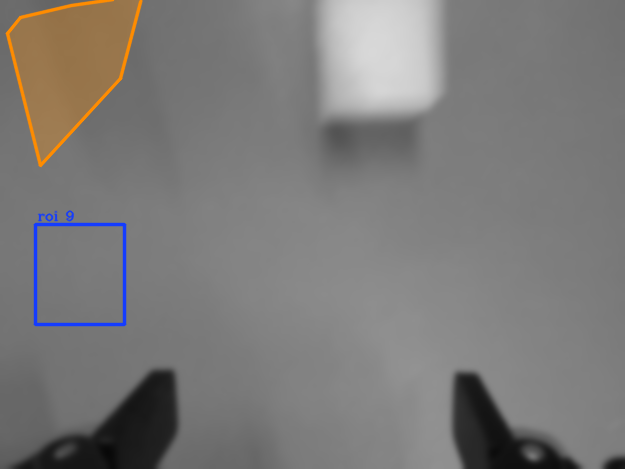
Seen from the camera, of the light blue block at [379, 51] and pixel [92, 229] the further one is pixel [92, 229].
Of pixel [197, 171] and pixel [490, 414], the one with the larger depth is pixel [197, 171].
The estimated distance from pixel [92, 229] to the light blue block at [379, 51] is 0.211 m.
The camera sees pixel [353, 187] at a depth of 0.306 m.
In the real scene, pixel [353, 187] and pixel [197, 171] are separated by 0.101 m, point to point.
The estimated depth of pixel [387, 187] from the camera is 0.306 m.
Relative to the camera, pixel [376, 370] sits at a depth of 0.323 m.
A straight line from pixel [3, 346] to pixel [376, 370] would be 0.246 m long.
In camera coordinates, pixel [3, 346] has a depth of 0.322 m.
